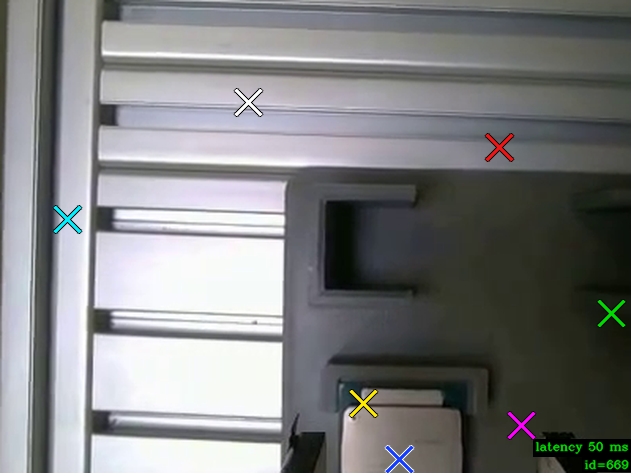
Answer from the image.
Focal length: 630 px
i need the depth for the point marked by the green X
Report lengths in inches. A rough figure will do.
~9 in
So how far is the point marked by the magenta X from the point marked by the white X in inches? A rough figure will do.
~6 in
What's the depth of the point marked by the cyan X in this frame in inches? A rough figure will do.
~10 in
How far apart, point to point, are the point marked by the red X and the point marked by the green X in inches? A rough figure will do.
~3 in
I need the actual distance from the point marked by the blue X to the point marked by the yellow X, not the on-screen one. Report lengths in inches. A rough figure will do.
~1 in
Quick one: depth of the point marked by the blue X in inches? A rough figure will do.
~8 in
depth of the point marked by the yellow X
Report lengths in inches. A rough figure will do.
~9 in
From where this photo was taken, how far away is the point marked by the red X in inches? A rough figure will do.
~9 in
